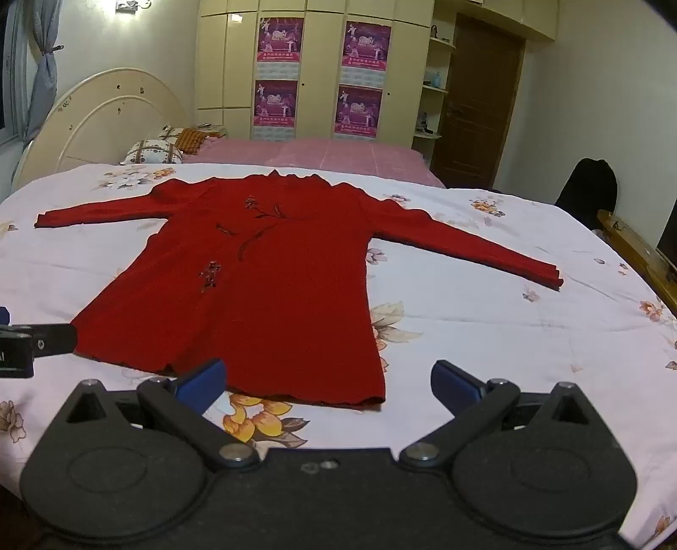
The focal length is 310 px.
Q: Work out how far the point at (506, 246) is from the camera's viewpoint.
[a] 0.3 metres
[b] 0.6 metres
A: b
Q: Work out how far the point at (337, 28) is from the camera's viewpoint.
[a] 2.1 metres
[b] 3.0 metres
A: a
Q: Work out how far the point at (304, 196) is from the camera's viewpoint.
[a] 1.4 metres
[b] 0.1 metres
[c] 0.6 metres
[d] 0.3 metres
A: c
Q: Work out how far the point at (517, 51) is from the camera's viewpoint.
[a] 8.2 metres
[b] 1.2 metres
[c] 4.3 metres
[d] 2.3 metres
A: d
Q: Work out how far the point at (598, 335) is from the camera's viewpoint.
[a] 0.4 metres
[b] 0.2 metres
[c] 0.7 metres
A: a
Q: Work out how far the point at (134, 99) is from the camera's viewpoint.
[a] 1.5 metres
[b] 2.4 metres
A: a
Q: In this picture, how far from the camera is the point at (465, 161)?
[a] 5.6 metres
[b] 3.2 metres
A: b
